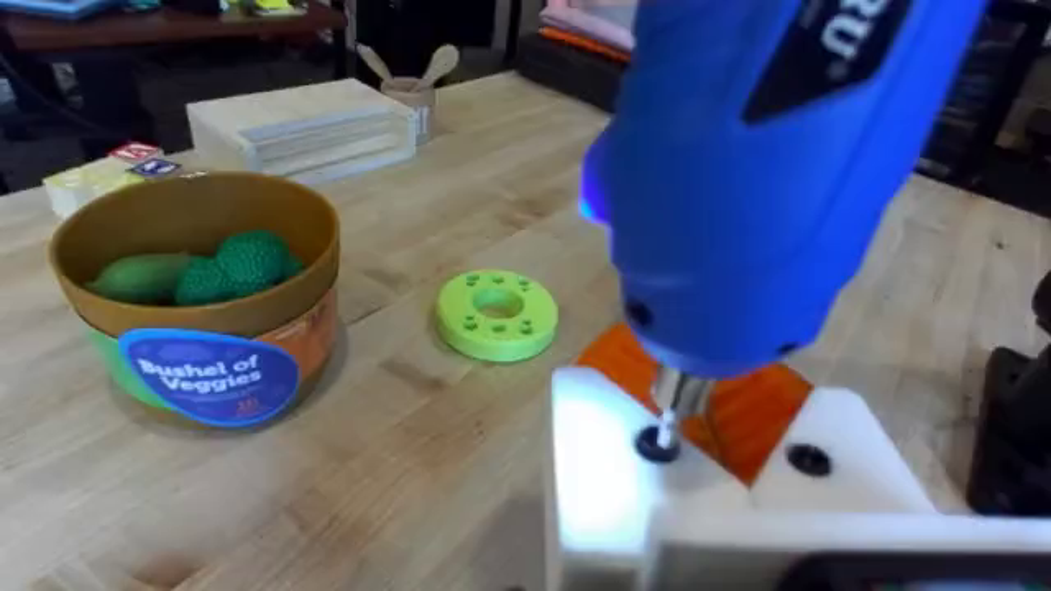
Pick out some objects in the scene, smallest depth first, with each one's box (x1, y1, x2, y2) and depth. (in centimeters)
1. blue electric screwdriver: [581, 0, 985, 450], 8.4 cm
2. green toy vegetable: [176, 230, 304, 305], 29.9 cm
3. green toy vegetable: [85, 253, 190, 304], 31.8 cm
4. black plastic part: [967, 273, 1051, 517], 37.2 cm
5. brown bowl: [49, 172, 340, 338], 37.6 cm
6. green plastic ring: [437, 269, 558, 363], 44.2 cm
7. white wooden box: [187, 79, 417, 184], 58.6 cm
8. wooden spoon: [356, 43, 392, 82], 63.7 cm
9. wooden spoon: [412, 44, 460, 92], 67.1 cm

